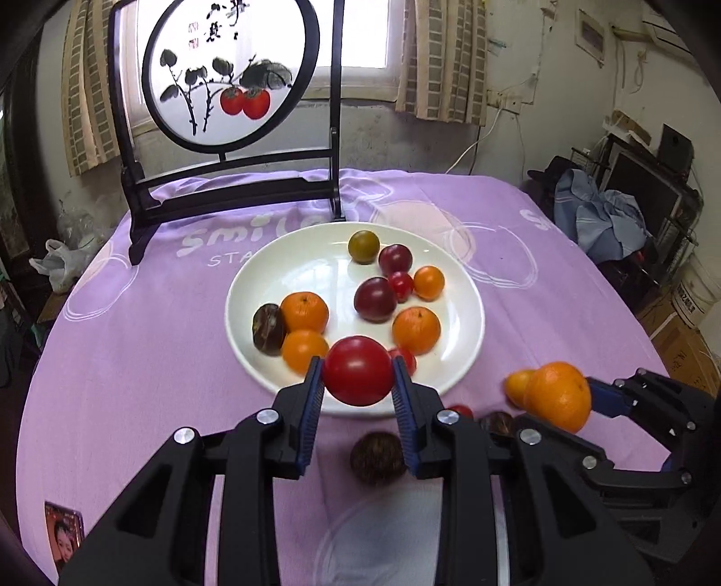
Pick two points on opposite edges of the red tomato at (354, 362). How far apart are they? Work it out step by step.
Actual span ≈ 3.0 cm
Endpoints: (350, 336), (363, 406)
Span in pixels = √((363 - 350)² + (406 - 336)²) = 71 px
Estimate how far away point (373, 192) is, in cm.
47.9
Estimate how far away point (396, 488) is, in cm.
17.1
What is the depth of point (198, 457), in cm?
6.2
